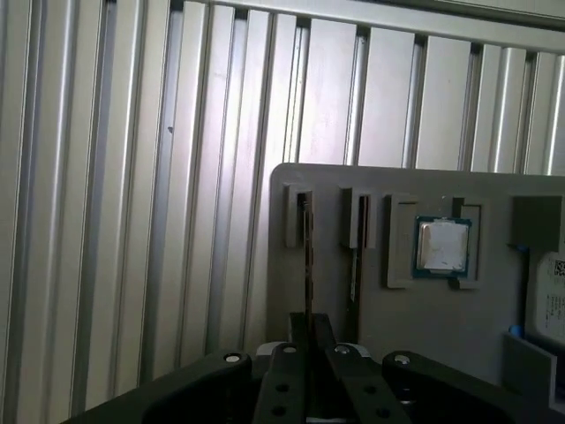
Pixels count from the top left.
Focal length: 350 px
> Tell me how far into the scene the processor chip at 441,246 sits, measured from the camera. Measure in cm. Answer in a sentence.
The estimated depth of the processor chip at 441,246 from the camera is 21.4 cm.
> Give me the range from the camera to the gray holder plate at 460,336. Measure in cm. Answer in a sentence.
From the viewpoint of this photo, the gray holder plate at 460,336 is 23.0 cm away.
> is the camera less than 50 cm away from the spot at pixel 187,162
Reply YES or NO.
YES.
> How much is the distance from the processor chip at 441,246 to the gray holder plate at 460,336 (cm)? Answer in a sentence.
distance from the processor chip at 441,246 to the gray holder plate at 460,336 is roughly 6.7 cm
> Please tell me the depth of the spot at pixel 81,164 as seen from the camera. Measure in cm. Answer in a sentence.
By my estimate, the spot at pixel 81,164 is 21.3 cm from the camera.
